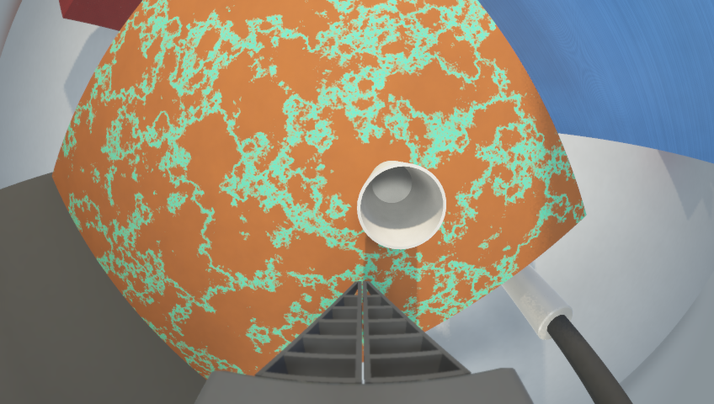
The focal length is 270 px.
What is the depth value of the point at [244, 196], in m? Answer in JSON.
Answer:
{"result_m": 0.371}
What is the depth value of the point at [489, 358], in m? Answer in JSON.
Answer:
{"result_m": 1.564}
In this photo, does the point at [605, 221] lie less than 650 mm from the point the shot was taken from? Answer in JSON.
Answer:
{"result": false}
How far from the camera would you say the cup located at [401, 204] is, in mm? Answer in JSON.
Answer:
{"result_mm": 349}
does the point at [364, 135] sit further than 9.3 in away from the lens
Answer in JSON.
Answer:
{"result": true}
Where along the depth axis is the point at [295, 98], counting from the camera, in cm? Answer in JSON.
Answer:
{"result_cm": 33.1}
